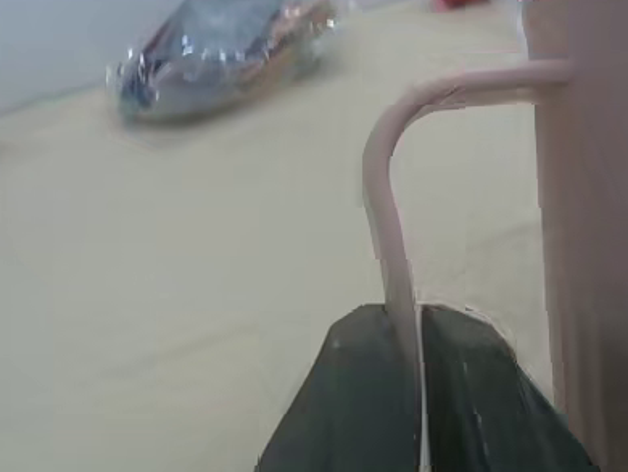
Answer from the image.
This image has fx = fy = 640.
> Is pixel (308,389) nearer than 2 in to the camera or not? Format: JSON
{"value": false}
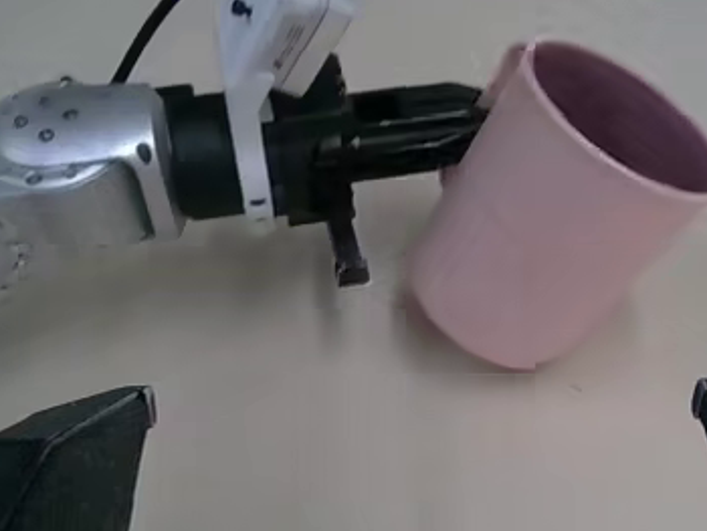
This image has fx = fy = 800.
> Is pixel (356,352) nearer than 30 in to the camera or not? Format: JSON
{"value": true}
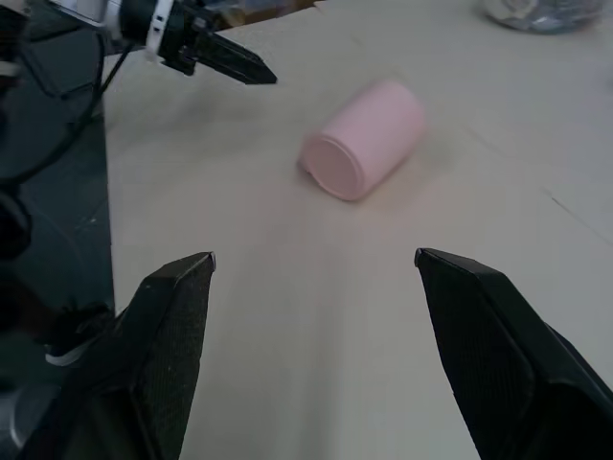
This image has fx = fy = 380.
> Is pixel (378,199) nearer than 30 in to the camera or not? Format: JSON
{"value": true}
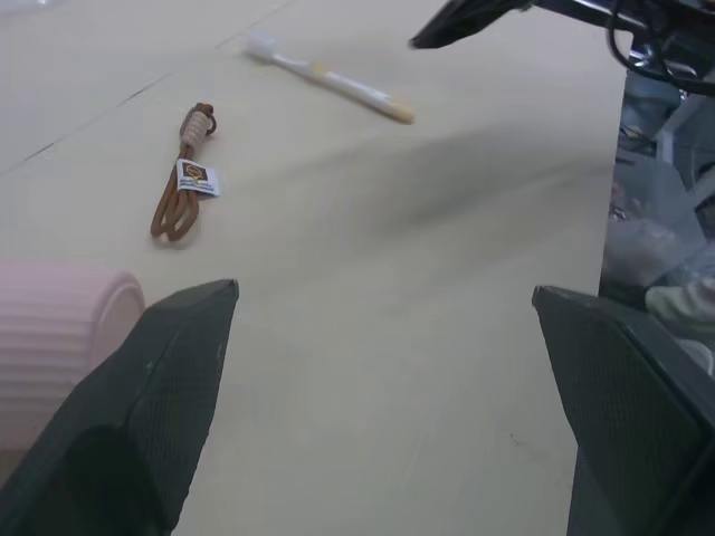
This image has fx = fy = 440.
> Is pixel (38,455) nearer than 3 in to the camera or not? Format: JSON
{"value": true}
